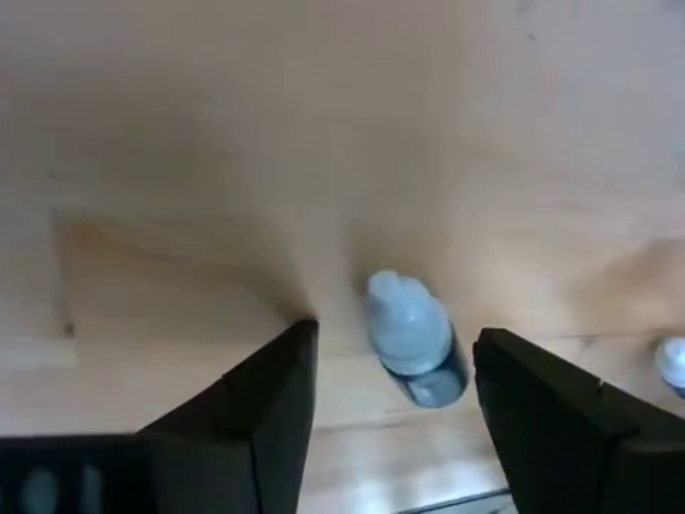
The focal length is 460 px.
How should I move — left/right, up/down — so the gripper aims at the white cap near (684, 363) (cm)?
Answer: right 10.0 and down 2.9
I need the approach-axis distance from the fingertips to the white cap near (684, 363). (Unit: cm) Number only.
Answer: 3.6
